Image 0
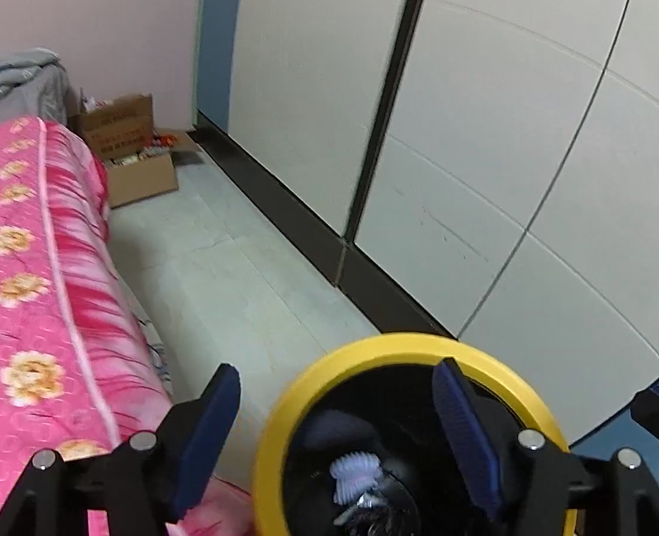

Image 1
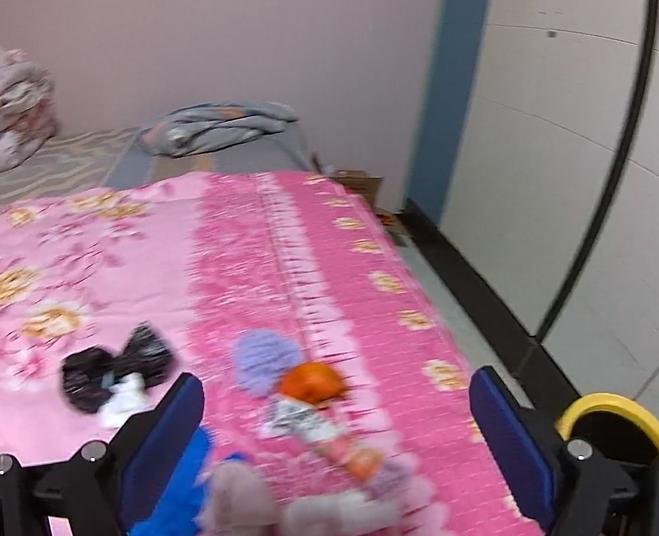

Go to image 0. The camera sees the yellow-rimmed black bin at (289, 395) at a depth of 25.5 centimeters.
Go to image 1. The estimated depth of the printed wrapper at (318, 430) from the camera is 26.5 centimeters.
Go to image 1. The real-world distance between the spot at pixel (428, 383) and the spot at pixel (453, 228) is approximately 125.8 centimeters.
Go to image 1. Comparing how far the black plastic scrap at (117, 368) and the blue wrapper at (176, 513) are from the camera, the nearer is the blue wrapper.
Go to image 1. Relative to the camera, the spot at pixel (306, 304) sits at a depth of 44.0 centimeters.
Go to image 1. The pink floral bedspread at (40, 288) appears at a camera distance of 38.8 centimeters.
